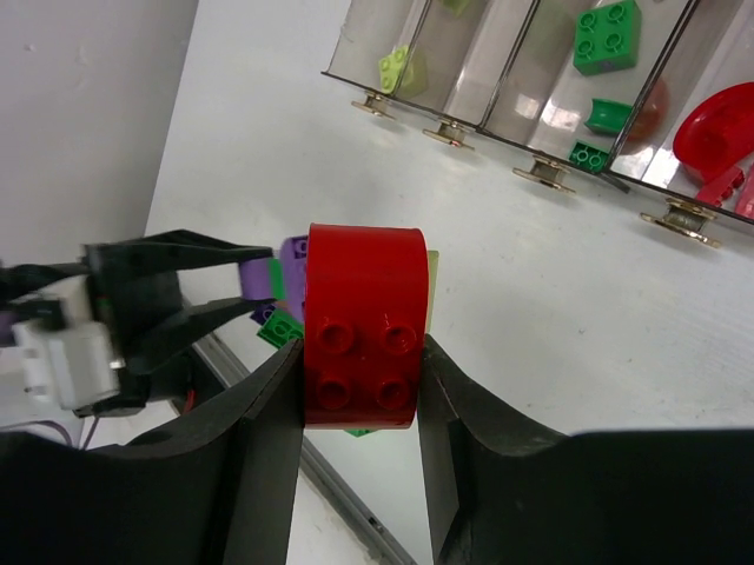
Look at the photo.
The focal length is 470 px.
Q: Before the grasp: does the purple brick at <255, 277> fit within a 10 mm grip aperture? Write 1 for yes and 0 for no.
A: 0
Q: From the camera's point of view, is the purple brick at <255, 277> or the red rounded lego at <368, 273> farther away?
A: the purple brick
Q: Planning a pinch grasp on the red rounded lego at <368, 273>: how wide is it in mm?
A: 31 mm
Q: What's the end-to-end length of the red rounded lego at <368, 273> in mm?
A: 55 mm
